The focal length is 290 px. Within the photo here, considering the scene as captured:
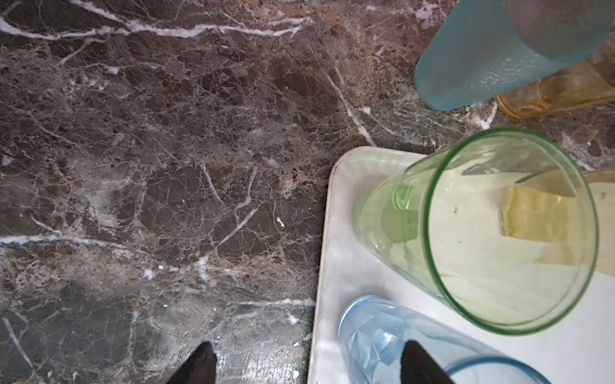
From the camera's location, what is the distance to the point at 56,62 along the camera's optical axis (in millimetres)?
237

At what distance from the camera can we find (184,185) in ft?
0.80

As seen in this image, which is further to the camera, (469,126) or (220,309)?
(469,126)

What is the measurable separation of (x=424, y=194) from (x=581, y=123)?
30.5cm

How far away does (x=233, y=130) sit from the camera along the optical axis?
25.3 centimetres

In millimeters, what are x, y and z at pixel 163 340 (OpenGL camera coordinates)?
(-118, -114, -234)

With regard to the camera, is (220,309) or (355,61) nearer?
(220,309)

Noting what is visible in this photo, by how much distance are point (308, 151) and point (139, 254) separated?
0.539 feet

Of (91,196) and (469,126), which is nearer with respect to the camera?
(91,196)

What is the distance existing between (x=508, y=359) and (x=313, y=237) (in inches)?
6.28

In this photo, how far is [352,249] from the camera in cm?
25.6

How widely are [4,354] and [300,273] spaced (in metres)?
0.23

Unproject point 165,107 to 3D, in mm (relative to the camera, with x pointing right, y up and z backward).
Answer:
(-122, 68, -246)

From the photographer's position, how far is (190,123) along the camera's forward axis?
0.815 feet

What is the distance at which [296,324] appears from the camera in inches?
9.79

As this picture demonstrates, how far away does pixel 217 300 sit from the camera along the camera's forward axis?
241 millimetres

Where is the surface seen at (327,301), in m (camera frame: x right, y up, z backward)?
(0.017, -0.090, -0.250)

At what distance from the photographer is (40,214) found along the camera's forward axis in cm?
22.8

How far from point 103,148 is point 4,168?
7.5 centimetres

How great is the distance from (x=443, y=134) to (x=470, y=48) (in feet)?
0.32

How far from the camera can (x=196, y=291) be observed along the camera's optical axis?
0.787 feet
